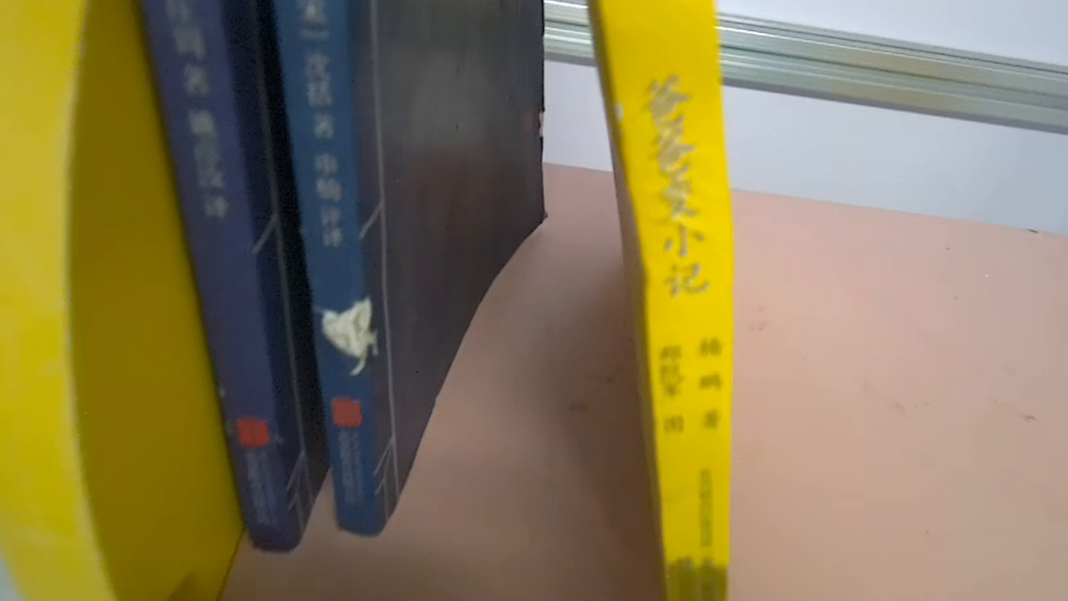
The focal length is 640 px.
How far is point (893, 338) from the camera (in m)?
0.208
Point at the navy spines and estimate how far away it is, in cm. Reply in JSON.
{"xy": [277, 133], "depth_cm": 8.5}
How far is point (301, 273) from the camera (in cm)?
9.9
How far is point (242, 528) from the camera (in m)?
0.122
